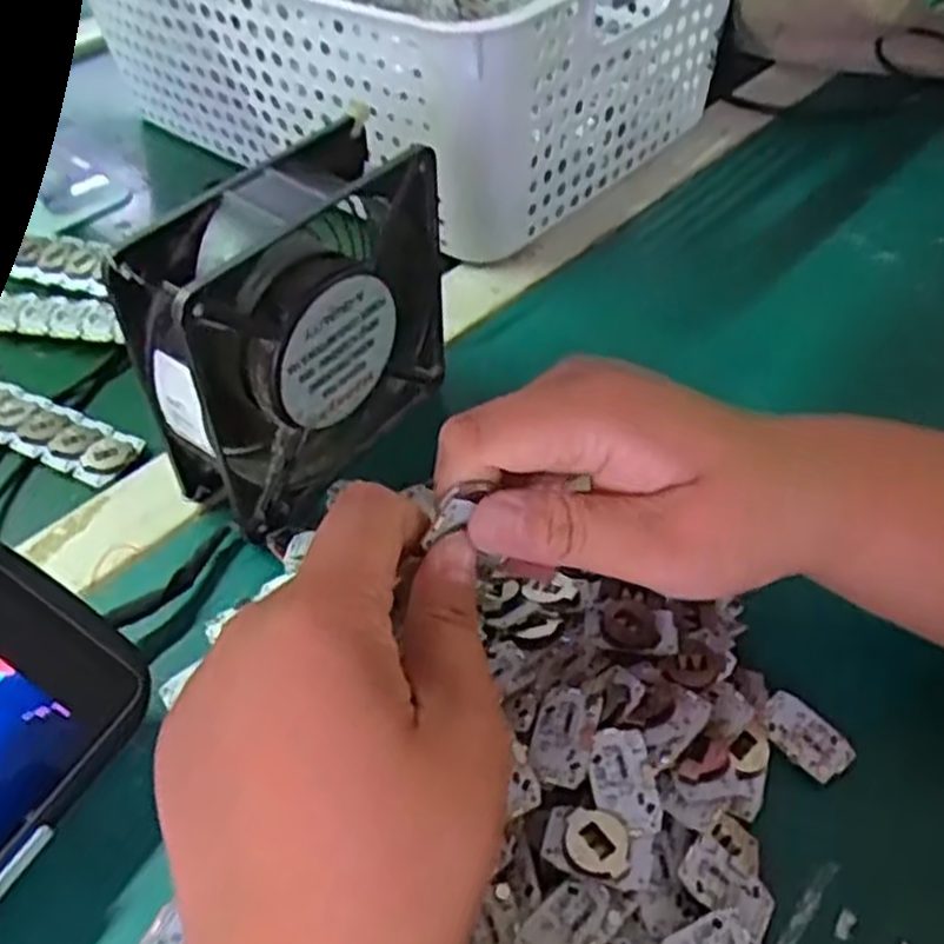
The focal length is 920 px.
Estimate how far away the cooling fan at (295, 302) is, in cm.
35.5
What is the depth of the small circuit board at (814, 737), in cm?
30.1
